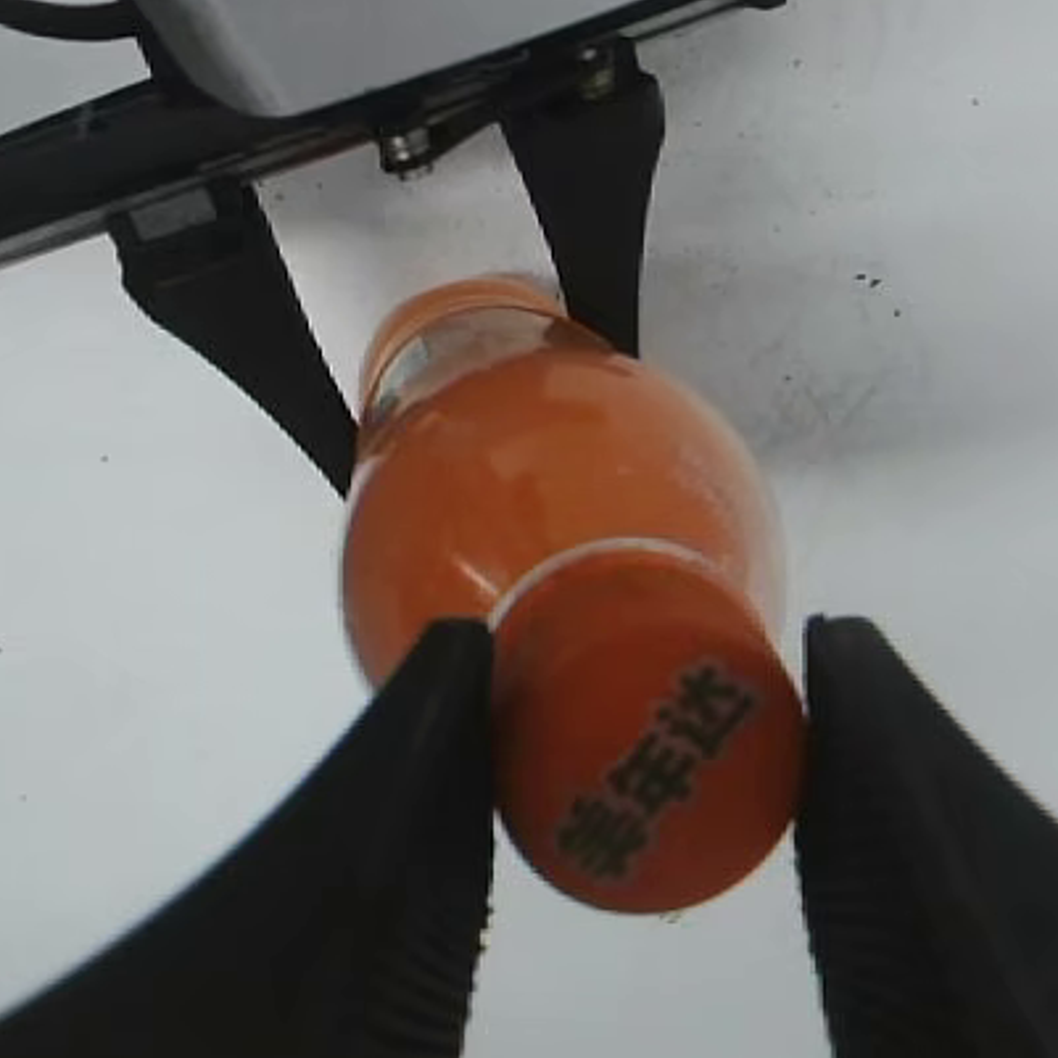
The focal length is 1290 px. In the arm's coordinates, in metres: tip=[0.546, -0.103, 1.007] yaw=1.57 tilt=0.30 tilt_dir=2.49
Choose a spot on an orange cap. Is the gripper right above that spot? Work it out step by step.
Orange cap: at (647, 758)
Where the gripper would land: (653, 730)
Offset right in the picture ≈ -0.004 m
Offset up in the picture ≈ 0.003 m
Picture right, in the arm's axes = (cos(yaw), sin(yaw)) = (cos(1.57), sin(1.57)) = (0.001, 1.000)
Picture up, in the arm's axes = (-sin(yaw), cos(yaw)) = (-1.000, 0.001)
Move = offset right × picture right + offset up × picture up = -0.004 × (0.001, 1.000) + 0.003 × (-1.000, 0.001) = (-0.003, -0.004) m
Goal = tip + move = (0.546, -0.103) + (-0.003, -0.004) = (0.543, -0.107) m
Distance to move = √((-0.003)² + (-0.004)²) = 0.005 m
Lined up (within 0.02 m)? 0.005 < 0.02, so yes
